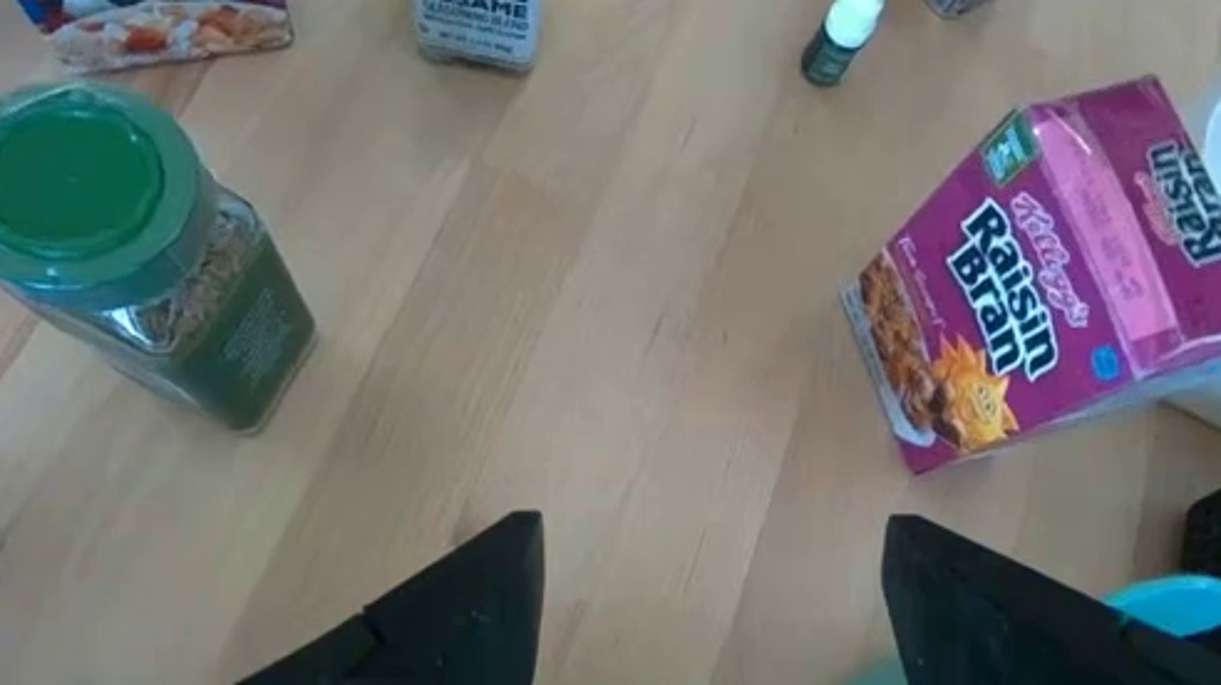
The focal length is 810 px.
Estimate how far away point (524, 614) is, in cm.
9.3
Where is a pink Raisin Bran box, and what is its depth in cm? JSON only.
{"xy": [1073, 269], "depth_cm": 18.5}
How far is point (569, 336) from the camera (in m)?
0.277
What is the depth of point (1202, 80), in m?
0.371
